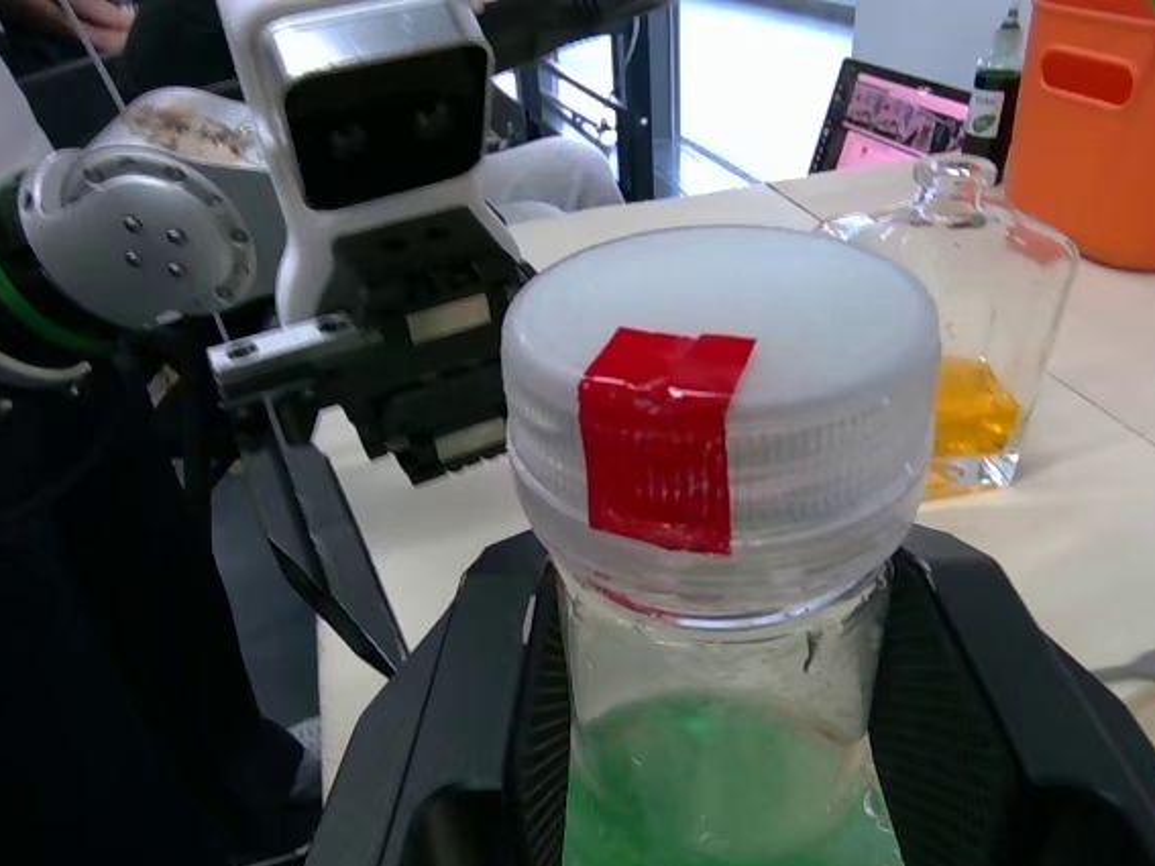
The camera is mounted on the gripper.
Could you tell me the width of the white cap?
To grasp the white cap, the gripper must open about 35 millimetres.
How far off is the green juice near (734, 850) from the white cap near (832, 402)?
The segment joining the white cap near (832, 402) and the green juice near (734, 850) has a length of 57 millimetres.
Which sits in front relative to the camera, the green juice or the white cap?
Of the green juice and the white cap, the camera is closer to the white cap.
